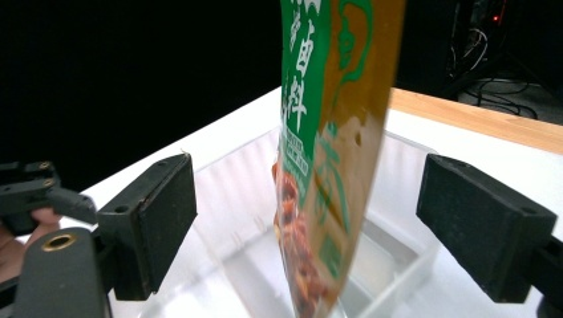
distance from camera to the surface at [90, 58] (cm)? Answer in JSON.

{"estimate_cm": 89.9}

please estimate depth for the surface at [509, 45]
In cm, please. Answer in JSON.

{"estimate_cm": 152.1}

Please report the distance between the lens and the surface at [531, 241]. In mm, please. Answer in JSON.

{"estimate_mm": 64}

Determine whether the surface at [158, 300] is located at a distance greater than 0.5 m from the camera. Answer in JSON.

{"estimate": false}

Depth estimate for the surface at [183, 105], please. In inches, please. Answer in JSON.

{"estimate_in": 44.5}

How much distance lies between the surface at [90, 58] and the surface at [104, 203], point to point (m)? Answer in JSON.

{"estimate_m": 0.746}

